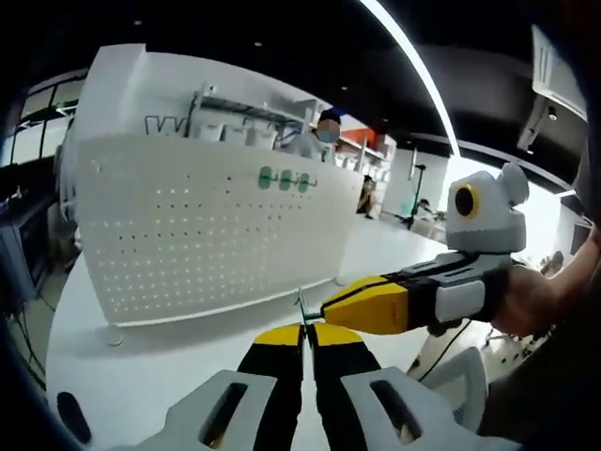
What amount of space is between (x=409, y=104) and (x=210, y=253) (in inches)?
156.67

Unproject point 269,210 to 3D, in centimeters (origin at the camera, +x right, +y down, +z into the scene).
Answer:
(-7.3, -4.0, 42.4)

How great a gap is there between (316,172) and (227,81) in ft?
9.126

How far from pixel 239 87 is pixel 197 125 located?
3.803ft

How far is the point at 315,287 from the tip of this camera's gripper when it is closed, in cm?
51.5

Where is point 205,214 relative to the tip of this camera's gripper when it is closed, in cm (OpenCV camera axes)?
(-17.7, -7.7, 20.8)

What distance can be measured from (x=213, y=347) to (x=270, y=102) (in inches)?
127.94

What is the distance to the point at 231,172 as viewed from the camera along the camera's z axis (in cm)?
33.8

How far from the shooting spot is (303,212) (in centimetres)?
49.1

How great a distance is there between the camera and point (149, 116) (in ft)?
5.363

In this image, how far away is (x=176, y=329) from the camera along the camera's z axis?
322 millimetres

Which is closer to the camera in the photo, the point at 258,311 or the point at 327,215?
the point at 258,311

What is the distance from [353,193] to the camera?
600mm

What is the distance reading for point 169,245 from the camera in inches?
11.88

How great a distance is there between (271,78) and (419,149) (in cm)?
445.3

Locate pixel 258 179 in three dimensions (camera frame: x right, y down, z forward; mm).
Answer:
(-90, -98, 381)

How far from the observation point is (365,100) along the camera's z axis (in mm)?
2997

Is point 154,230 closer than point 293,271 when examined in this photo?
Yes

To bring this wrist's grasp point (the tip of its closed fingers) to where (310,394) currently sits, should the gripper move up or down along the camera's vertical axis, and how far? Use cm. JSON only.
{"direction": "down", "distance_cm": 23.6}

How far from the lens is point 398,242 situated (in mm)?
1324

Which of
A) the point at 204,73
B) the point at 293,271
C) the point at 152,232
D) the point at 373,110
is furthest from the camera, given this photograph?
the point at 373,110

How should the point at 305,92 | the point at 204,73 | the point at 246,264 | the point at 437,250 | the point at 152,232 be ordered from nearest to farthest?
the point at 152,232 → the point at 246,264 → the point at 437,250 → the point at 204,73 → the point at 305,92

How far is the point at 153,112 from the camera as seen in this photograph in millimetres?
1646

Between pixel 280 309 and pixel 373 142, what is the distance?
5.100 m

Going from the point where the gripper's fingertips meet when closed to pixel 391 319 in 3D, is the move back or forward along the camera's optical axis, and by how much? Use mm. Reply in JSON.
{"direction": "back", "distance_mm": 33}

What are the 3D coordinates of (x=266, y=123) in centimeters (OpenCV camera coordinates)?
(-58.6, -164.3, 275.3)

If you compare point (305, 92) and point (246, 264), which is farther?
point (305, 92)
